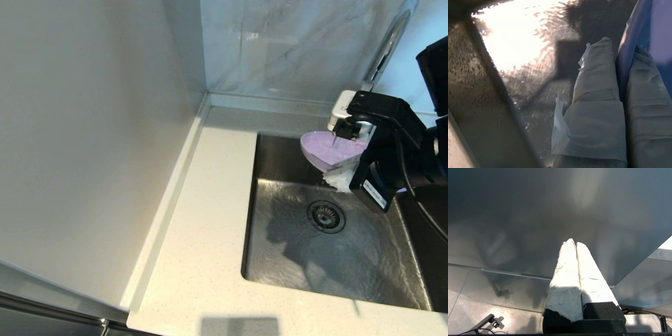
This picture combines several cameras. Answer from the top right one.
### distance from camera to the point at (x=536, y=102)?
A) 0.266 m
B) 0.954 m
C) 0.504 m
C) 0.504 m

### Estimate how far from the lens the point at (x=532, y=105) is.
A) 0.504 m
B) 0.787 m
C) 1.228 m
A) 0.504 m

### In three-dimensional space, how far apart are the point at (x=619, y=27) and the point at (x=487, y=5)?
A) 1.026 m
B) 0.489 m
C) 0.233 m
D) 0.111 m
C) 0.233 m

